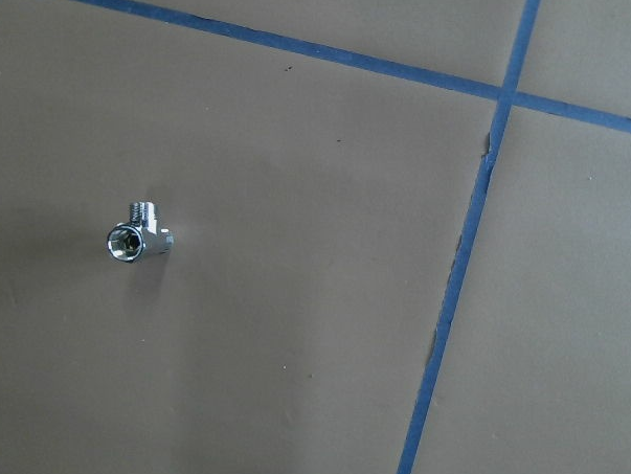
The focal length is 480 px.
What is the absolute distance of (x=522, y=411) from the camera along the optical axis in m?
0.356

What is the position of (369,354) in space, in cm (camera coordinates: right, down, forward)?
(4.1, 8.8, 36.2)

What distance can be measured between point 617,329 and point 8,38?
0.508m

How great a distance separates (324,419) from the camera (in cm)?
36.6

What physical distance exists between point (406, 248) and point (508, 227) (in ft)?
0.247

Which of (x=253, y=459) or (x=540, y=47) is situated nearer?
(x=540, y=47)

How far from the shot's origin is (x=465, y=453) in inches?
14.17

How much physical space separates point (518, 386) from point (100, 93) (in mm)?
383

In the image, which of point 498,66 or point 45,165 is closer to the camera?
point 498,66

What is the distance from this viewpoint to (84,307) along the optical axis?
376 millimetres

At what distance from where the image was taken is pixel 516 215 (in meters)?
0.352

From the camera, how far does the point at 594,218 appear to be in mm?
348

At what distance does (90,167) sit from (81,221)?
42 millimetres

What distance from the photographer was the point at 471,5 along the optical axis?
35.0 centimetres

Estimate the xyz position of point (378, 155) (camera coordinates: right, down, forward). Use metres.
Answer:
(0.046, -0.060, 0.357)

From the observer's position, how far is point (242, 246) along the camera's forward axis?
0.366 m

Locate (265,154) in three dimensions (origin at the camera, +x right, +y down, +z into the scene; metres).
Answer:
(-0.038, -0.062, 0.363)

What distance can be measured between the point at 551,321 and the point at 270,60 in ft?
0.931

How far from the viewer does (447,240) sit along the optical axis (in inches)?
14.01

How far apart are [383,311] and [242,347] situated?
4.35 inches
